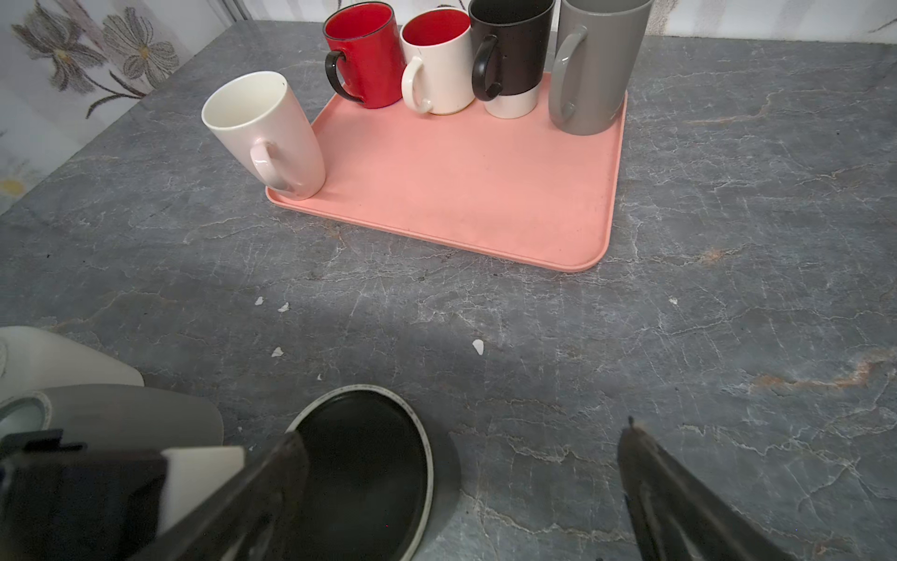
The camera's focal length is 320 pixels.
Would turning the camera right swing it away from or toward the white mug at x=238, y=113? Away from
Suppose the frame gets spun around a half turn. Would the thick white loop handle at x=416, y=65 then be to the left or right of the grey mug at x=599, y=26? Right
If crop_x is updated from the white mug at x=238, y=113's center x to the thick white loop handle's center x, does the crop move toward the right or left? Right
